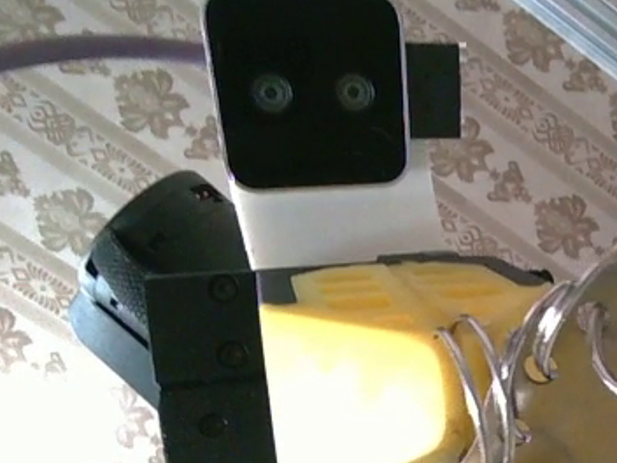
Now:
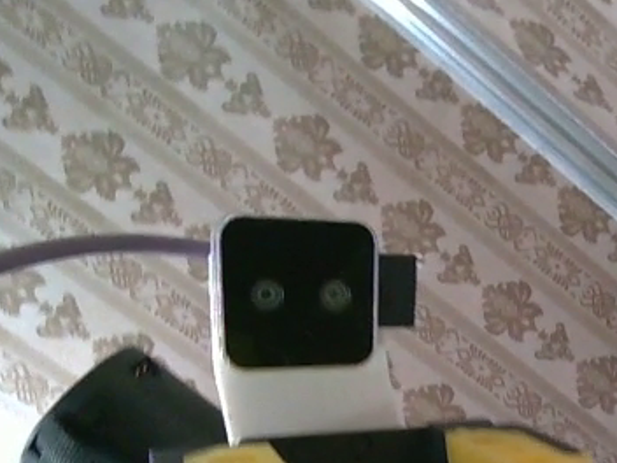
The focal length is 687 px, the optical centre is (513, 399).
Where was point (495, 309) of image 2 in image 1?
[548, 226]
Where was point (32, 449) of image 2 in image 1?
moved
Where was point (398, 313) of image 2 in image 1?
moved
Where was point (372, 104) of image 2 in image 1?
[412, 20]
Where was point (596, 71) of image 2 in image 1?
out of view
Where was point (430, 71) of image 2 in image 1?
out of view
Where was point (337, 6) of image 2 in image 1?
out of view
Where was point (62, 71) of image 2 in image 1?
[109, 12]
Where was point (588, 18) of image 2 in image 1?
out of view
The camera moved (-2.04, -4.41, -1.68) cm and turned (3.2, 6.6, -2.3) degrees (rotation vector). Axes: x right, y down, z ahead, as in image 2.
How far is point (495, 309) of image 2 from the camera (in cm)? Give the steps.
Match in image 1: (548, 226)
Lens distortion: small
Without the rotation = (548, 226) rotated by (-3.2, -6.6, 2.3) degrees = (475, 266)
Parallax in y = 266 - 309 = -43 px
Pixels from centre = 266 - 399 = -133 px
Depth = (focal length × move down - pixels from centre × move ahead) / parallax = (687 × (-4.41) - (-133) × (-1.68)) / (-43) = (-3029.67 - 223.44) / (-43) = -3253.11 / (-43) = 75.7 cm
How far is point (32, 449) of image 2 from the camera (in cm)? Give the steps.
Match in image 1: it moved, so can't triangulate
Depth ≈ 23.0 cm
